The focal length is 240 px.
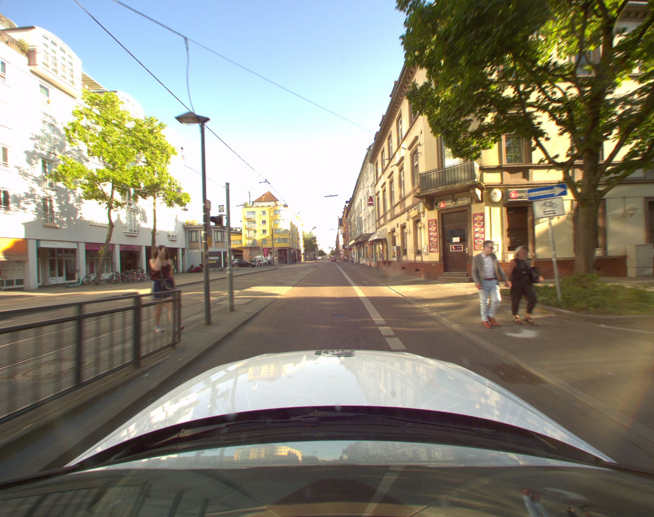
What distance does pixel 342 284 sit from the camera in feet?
43.0

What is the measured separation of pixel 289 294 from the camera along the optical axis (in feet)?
33.2

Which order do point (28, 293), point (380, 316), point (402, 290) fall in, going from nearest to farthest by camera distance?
point (380, 316), point (402, 290), point (28, 293)

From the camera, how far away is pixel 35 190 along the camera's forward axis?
56.4ft

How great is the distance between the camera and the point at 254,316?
637 cm

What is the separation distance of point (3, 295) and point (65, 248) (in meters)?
5.20

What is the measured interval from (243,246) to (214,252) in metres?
37.3

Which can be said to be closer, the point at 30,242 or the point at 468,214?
the point at 468,214

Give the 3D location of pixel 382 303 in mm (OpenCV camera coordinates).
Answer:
(1601, 1444, 7714)

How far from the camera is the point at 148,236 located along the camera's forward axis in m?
27.8

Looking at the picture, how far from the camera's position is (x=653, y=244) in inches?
433

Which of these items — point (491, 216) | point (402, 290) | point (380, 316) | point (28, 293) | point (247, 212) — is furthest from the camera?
point (247, 212)

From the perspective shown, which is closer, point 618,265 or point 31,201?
point 618,265

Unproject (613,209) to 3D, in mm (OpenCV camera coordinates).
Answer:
(12456, -2087, 10804)

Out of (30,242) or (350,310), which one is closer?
(350,310)

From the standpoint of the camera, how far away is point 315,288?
11.6m

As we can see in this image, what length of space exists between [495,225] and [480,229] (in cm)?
63

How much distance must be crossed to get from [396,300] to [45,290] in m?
24.1

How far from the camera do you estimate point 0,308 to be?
9.94 m

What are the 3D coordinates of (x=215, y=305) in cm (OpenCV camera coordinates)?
(-373, 154, 788)

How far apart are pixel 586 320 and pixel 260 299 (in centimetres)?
867

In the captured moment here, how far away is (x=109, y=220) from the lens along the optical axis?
1861 centimetres

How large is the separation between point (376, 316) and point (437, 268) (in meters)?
7.48
